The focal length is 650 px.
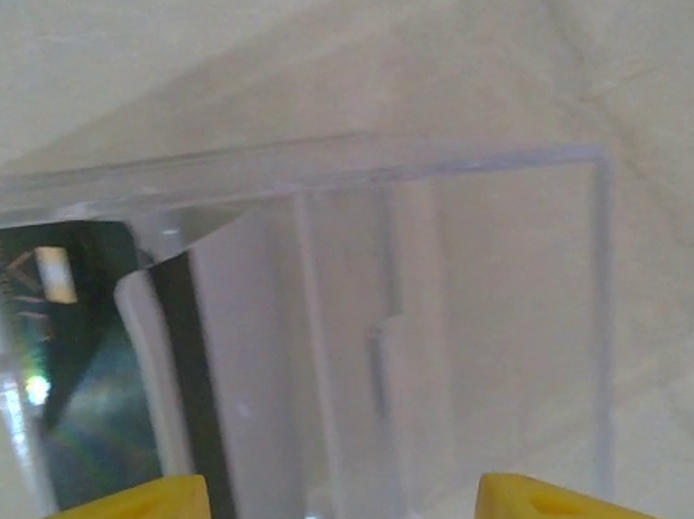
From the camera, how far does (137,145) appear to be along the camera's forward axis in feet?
0.474

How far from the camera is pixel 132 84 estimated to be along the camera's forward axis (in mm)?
141

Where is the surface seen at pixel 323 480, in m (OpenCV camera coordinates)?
(-0.006, 0.059, 0.172)

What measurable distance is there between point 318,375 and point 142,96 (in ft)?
0.260

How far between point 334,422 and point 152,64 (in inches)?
3.87

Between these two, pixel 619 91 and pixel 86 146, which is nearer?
pixel 86 146

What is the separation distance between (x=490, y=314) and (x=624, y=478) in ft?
0.229

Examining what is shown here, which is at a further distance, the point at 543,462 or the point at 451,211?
the point at 543,462

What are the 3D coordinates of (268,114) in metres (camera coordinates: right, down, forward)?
(-0.018, -0.033, 0.148)

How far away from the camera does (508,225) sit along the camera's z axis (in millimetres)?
165

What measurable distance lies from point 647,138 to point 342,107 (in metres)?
0.080

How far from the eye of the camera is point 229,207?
5.83 inches

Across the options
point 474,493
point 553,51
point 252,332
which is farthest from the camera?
point 474,493

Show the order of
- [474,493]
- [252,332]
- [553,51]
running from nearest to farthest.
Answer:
[252,332] → [553,51] → [474,493]

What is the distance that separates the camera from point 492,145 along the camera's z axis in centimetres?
16.0

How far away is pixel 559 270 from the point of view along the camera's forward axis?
171 millimetres

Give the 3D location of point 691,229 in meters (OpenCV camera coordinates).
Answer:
(0.093, -0.008, 0.175)

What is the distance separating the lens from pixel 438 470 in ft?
0.583

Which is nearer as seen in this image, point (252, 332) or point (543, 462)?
point (252, 332)

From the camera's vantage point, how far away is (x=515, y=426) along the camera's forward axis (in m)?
0.179

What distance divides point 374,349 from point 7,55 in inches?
4.25

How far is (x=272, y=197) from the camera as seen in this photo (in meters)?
0.152
